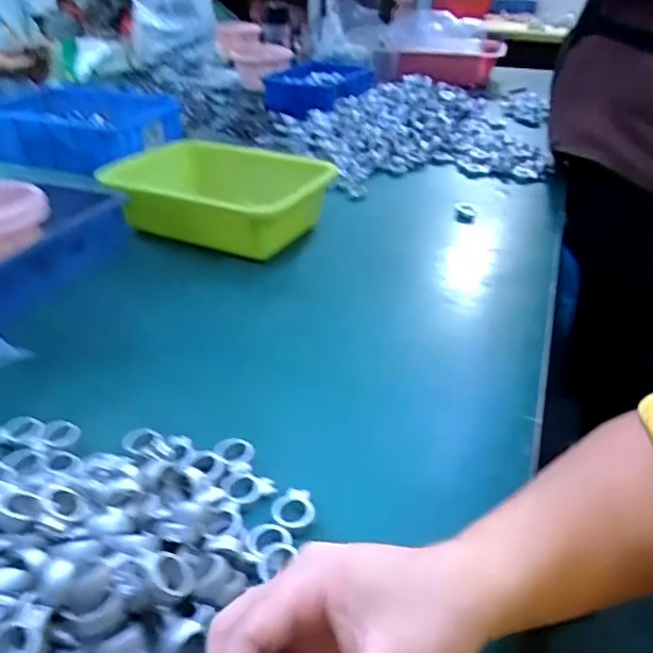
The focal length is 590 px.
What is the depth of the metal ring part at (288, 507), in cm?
38.8
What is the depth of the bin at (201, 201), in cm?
75.3
